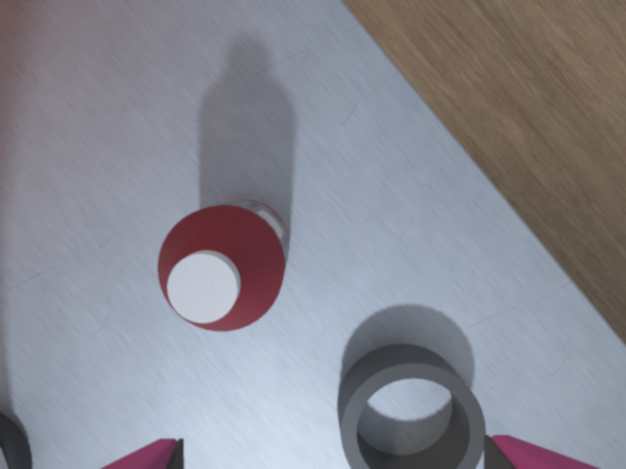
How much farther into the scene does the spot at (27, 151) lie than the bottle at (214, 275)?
17.4 cm
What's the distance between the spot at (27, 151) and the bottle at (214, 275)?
25.4 cm
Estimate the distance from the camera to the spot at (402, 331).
43.8 cm
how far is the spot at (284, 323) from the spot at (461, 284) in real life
13.4 cm
